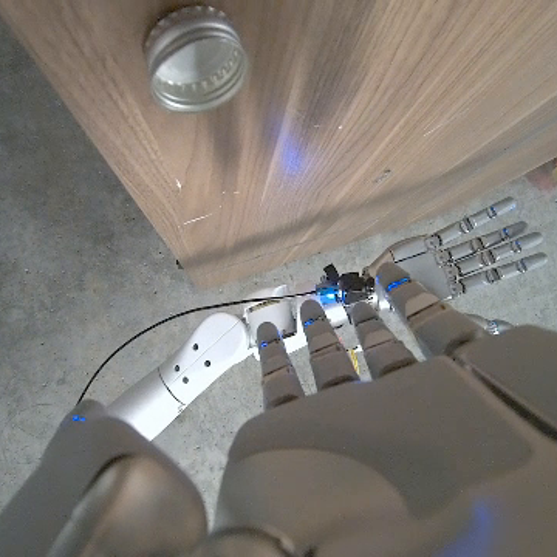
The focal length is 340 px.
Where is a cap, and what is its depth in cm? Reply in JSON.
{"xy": [195, 62], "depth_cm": 12.5}
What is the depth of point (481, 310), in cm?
90.3
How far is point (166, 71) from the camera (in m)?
0.12
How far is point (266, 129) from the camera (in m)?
0.22
